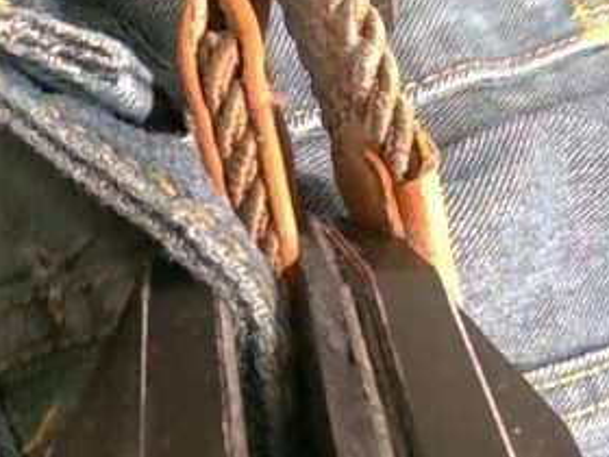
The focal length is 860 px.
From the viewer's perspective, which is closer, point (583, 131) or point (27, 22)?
point (27, 22)

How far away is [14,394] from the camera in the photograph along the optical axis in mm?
104

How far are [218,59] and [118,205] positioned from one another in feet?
0.064

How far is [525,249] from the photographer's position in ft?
0.454

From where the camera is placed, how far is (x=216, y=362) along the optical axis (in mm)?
66

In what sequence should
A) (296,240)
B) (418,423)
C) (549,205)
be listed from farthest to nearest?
(549,205)
(296,240)
(418,423)

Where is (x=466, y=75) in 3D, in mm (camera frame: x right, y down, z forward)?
(29, -28, 157)

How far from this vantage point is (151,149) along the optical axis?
0.080 meters

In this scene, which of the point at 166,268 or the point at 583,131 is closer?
the point at 166,268

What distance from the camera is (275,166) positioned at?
85 mm

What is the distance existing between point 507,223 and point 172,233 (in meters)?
0.077

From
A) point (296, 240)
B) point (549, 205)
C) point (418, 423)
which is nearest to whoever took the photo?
point (418, 423)

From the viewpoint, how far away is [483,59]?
0.531 feet

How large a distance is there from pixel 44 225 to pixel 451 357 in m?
0.063

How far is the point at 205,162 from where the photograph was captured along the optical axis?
0.271 feet

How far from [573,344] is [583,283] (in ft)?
0.035

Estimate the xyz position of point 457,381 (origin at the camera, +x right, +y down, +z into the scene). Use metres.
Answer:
(0.011, 0.012, 0.067)

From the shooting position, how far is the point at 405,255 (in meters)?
0.083

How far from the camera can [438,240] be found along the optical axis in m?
0.092

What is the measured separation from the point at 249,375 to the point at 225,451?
0.012 metres

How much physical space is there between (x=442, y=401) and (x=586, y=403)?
0.080 meters

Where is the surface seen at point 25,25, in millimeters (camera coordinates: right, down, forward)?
(-27, -20, 81)
